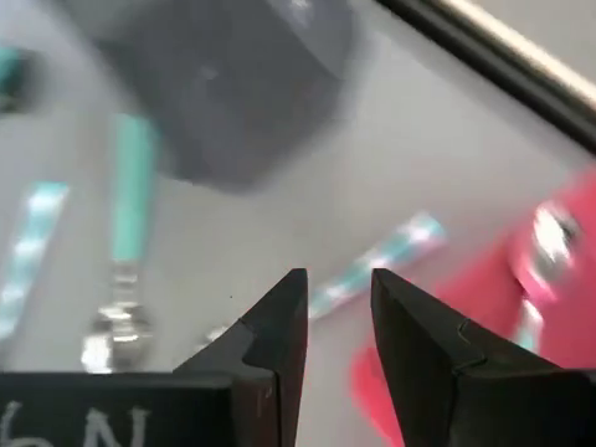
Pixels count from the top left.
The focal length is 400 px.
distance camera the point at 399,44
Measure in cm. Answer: about 30.5 centimetres
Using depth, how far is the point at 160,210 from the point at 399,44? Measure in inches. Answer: about 8.7 inches
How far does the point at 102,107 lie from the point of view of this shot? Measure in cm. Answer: about 32.6 centimetres
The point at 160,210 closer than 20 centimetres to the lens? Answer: no
